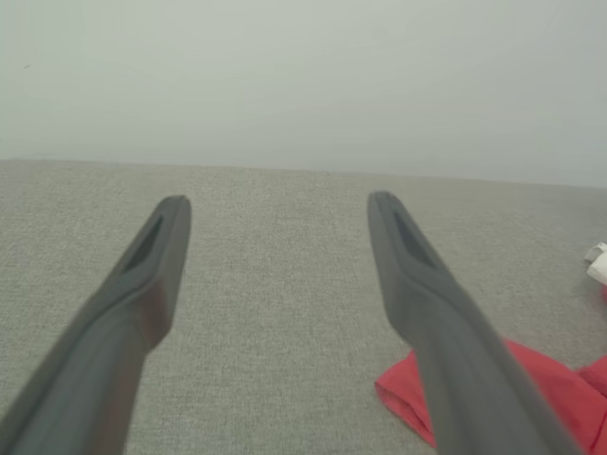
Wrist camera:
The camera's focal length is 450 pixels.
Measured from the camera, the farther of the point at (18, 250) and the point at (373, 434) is the point at (18, 250).
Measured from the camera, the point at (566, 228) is 41.5 cm away.
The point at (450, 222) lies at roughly 40.4 cm from the camera.
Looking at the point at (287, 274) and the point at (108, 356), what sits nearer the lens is the point at (108, 356).
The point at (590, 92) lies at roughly 64.1 cm from the camera.
